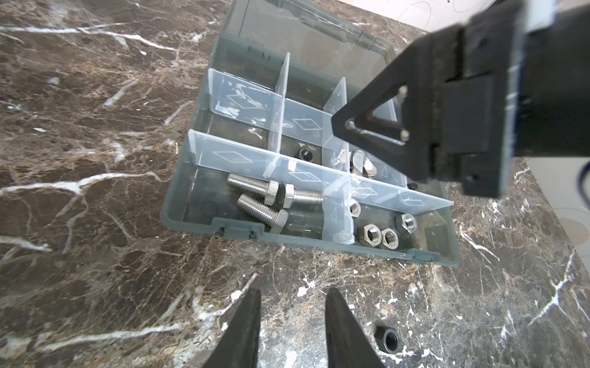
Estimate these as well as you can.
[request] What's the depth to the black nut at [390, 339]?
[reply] Roughly 8.5 in
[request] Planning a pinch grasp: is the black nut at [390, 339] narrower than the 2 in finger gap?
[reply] Yep
